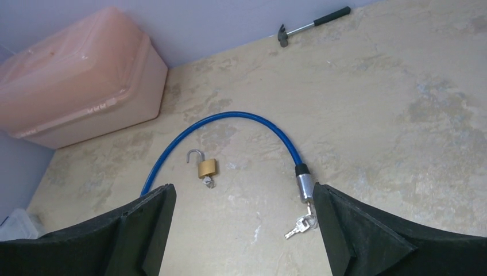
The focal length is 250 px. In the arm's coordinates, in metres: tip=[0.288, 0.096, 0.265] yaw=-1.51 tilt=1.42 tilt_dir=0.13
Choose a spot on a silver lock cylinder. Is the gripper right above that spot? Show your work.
Silver lock cylinder: at (305, 181)
Spot straight below the gripper: (323, 254)
Offset right in the image ≈ -0.006 m
Offset up in the image ≈ 0.099 m
Image right, in the arm's axes = (cos(yaw), sin(yaw)) = (cos(-1.51), sin(-1.51)) = (0.061, -0.998)
Image up, in the arm's axes = (-sin(yaw), cos(yaw)) = (0.998, 0.061)
Move = offset right × image right + offset up × image up = -0.006 × (0.061, -0.998) + 0.099 × (0.998, 0.061) = (0.098, 0.012) m
New position = tip + move = (0.288, 0.096) + (0.098, 0.012) = (0.386, 0.108) m
Length of the move = √(0.098² + 0.012²) = 0.099 m
Lined up (within 0.02 m)? 0.099 ≥ 0.02, so no
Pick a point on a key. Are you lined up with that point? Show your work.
Key: at (301, 226)
Spot straight below the gripper: (323, 254)
Offset right in the image ≈ -0.024 m
Offset up in the image ≈ 0.040 m
Image right, in the arm's axes = (cos(yaw), sin(yaw)) = (cos(-1.51), sin(-1.51)) = (0.061, -0.998)
Image up, in the arm's axes = (-sin(yaw), cos(yaw)) = (0.998, 0.061)
Move = offset right × image right + offset up × image up = -0.024 × (0.061, -0.998) + 0.040 × (0.998, 0.061) = (0.038, 0.026) m
New position = tip + move = (0.288, 0.096) + (0.038, 0.026) = (0.326, 0.122) m
Length of the move = √(0.038² + 0.026²) = 0.046 m
Lined up (within 0.02 m)? 0.046 ≥ 0.02, so no
